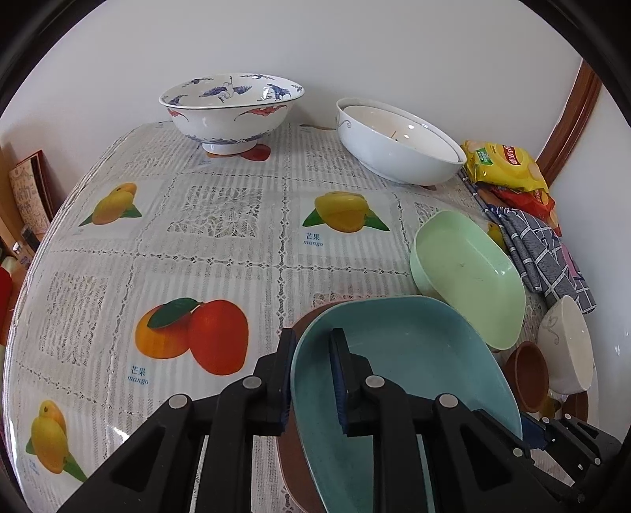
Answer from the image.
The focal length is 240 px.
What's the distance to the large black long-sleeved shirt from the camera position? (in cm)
This image doesn't seem to have a large black long-sleeved shirt in it.
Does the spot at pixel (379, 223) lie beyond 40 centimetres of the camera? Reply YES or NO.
NO
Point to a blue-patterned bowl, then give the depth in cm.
(231, 110), 18.3 centimetres
